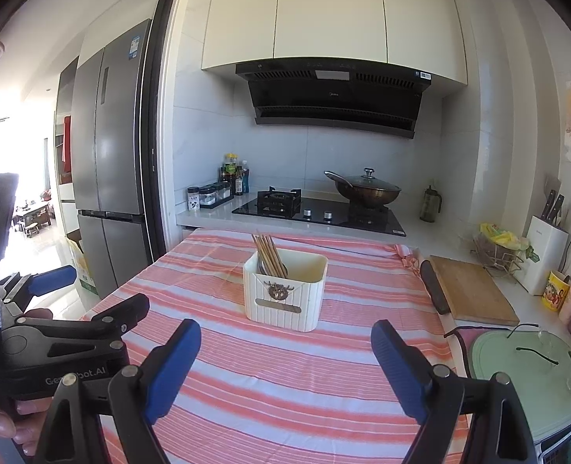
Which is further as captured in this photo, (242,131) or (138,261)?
(242,131)

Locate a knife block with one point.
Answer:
[543, 257]

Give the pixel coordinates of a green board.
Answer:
(524, 374)

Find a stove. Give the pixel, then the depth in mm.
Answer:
(320, 213), 1098 mm

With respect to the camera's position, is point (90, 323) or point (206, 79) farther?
point (206, 79)

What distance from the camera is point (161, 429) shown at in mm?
226

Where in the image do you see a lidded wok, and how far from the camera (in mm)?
[365, 187], 942 mm

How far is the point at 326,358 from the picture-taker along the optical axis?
40.0 cm

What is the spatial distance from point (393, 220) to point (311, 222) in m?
0.426

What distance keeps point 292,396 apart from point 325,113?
1246mm

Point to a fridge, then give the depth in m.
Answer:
(109, 140), 0.942 m

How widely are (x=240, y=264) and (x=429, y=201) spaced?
1.040 meters

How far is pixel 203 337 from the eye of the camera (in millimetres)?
434

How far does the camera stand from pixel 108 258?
1.235 meters

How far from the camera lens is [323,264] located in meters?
0.518

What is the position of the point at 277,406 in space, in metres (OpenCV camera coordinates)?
(-0.013, 0.269, 0.300)

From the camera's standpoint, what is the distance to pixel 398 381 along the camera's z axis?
0.079 m

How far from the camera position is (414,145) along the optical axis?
117.4 centimetres

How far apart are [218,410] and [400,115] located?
134.1 cm

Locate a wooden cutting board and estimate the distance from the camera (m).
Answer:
(470, 292), 0.471 m

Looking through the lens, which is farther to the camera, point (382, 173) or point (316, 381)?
point (382, 173)

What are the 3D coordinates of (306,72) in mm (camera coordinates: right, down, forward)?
(94, -747, 933)

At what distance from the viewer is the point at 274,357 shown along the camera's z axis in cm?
40.1
